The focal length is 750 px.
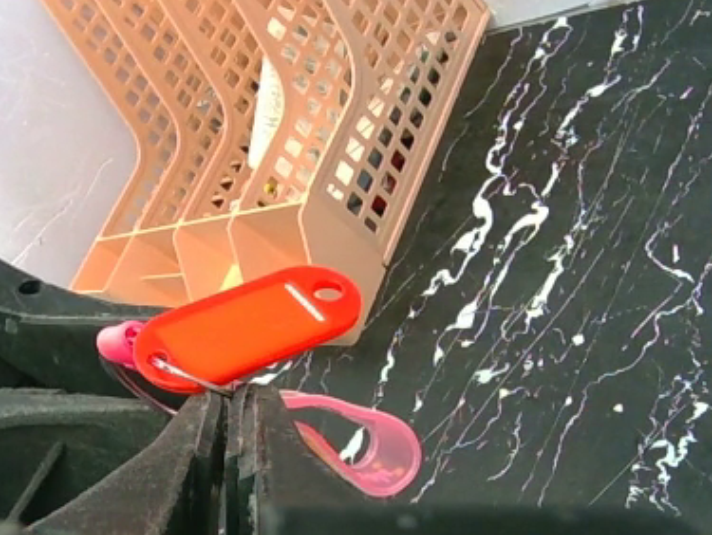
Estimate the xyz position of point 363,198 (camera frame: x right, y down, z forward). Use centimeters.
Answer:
(0.4, -4.9, 54.2)

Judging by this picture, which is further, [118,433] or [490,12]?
[490,12]

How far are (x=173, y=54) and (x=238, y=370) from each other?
62.1 centimetres

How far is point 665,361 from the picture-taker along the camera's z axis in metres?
0.373

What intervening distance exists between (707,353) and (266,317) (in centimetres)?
27.4

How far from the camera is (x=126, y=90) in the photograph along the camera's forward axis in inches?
29.65

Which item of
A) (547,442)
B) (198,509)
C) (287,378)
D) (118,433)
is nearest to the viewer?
(198,509)

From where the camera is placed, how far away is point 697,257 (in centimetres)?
39.5

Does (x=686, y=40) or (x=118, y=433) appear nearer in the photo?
(x=118, y=433)

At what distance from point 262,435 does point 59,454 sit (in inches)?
3.23

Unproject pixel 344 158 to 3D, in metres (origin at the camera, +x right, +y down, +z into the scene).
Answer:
(-0.009, -0.076, 0.532)

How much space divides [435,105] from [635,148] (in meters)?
0.182

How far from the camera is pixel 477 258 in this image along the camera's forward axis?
19.59 inches

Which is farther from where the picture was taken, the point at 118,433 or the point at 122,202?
the point at 122,202

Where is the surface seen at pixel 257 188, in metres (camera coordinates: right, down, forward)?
(-0.076, -0.060, 0.573)

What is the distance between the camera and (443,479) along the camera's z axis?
41.5cm

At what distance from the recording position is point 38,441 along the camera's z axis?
0.546 feet

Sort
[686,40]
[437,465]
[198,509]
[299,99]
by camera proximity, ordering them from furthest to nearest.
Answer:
[299,99] → [686,40] → [437,465] → [198,509]

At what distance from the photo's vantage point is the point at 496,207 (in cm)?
51.3

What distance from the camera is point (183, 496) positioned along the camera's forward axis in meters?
0.085

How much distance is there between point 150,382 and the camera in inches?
6.56

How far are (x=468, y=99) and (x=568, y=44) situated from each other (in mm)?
83

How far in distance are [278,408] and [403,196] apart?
457 millimetres
